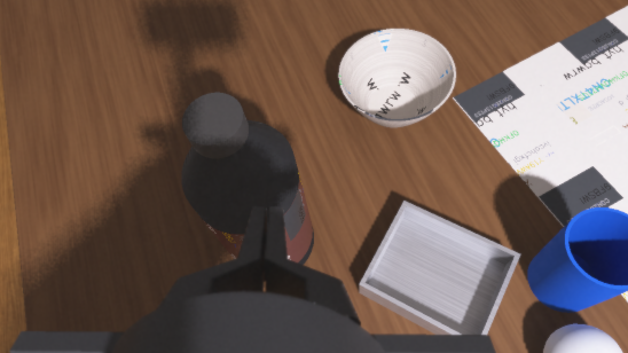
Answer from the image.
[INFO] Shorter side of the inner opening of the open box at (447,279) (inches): 2.6
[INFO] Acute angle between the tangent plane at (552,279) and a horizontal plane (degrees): 89
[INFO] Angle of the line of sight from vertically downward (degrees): 27
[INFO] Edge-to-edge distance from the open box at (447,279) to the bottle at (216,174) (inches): 1.9
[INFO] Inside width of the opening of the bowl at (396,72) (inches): 3.5
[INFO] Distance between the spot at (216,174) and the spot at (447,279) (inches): 7.9
